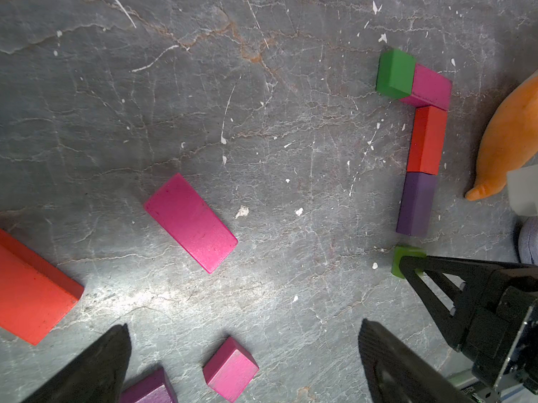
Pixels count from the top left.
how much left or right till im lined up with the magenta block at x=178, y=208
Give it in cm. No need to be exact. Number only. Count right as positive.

-4

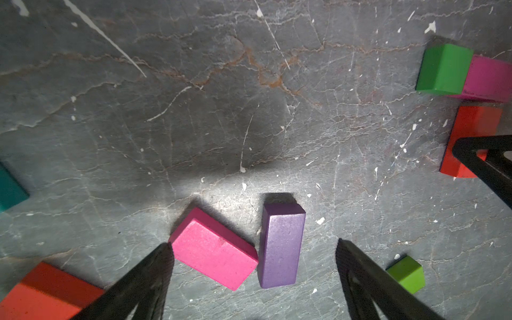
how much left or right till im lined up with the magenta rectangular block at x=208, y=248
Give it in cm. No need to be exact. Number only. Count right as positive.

-3

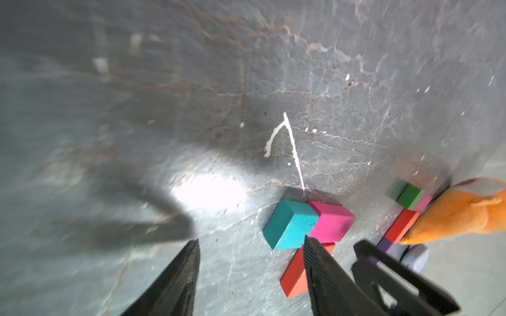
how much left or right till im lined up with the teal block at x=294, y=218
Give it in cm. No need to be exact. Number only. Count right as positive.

+3

